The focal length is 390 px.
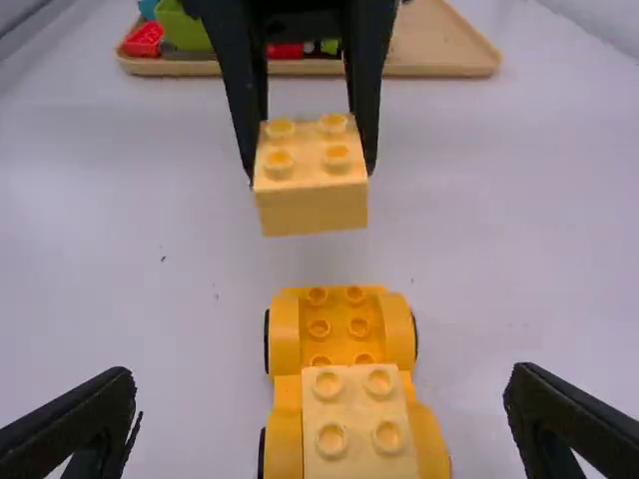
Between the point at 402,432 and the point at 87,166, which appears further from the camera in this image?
the point at 87,166

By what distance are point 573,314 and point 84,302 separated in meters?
0.243

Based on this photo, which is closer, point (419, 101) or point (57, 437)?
point (57, 437)

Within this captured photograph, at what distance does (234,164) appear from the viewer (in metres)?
0.273

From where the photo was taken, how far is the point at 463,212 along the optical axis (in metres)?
0.247

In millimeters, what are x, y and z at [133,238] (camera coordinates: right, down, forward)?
(-106, -4, 220)

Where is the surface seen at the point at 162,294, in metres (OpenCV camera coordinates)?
(-0.079, 0.025, 0.195)

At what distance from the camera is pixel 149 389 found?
161mm

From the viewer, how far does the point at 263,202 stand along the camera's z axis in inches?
4.37

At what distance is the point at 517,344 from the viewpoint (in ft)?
0.600

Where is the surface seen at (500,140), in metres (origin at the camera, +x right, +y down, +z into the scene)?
(0.143, -0.083, 0.310)

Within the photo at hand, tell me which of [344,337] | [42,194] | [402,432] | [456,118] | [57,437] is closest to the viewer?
[57,437]

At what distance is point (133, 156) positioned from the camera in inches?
10.83

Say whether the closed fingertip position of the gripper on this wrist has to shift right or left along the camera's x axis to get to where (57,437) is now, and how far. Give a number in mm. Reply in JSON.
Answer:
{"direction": "left", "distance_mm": 47}

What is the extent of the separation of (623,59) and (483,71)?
20.4 cm

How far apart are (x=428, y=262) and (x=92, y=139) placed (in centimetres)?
25.6

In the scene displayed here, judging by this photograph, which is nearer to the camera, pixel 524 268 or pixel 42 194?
pixel 524 268

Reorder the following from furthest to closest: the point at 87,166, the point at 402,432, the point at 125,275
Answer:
the point at 87,166
the point at 125,275
the point at 402,432

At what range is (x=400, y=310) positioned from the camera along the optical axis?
0.509ft

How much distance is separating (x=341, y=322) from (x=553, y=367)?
100 millimetres

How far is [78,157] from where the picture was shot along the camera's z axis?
0.894ft

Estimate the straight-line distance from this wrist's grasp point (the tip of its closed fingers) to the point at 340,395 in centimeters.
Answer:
3.1

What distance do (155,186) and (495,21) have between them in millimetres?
512

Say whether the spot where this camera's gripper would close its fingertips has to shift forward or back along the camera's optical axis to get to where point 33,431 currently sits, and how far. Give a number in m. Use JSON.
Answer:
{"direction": "back", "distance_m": 0.031}

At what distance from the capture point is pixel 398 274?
0.210 m

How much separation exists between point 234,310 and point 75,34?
0.429 meters

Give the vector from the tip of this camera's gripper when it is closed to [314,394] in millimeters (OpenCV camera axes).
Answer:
(-3, 12, 27)
